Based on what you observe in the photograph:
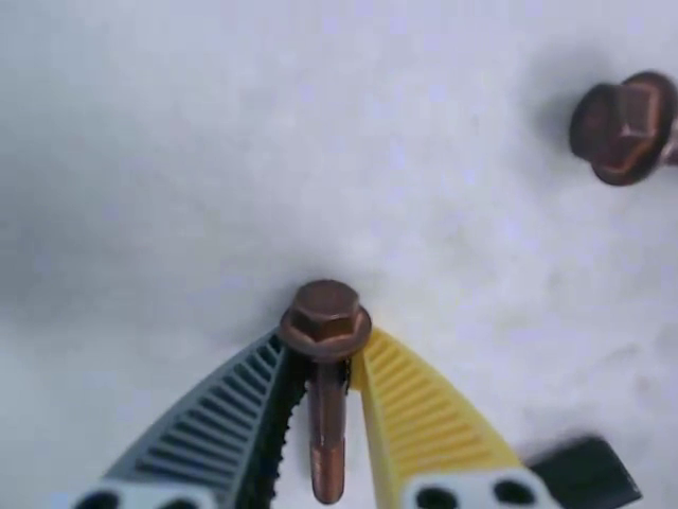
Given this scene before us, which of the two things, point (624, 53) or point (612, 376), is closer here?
point (624, 53)

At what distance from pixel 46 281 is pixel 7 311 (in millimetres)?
15

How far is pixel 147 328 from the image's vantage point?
0.12 m

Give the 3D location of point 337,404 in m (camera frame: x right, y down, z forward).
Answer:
(-0.001, 0.036, 0.118)

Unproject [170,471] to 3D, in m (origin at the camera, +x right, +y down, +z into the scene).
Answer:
(-0.029, 0.036, 0.082)

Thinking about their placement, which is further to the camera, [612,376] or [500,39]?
[612,376]

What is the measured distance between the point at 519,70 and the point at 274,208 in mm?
59

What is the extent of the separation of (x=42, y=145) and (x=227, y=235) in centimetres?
4.2

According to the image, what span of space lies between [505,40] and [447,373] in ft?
0.27

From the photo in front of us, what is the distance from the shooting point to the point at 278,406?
9.9 cm

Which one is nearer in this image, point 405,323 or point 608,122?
point 608,122

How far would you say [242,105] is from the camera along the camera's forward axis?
0.10 meters

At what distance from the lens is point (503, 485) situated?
0.258 ft

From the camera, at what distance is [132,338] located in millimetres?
125

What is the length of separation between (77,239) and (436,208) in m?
0.08

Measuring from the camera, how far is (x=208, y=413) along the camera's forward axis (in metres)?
0.09

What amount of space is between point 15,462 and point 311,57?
149mm

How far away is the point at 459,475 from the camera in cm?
8.1

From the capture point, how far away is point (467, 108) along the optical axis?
10.0 cm

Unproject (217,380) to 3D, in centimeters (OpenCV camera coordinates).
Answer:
(-2.6, 2.6, 10.2)

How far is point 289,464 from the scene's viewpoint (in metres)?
0.15
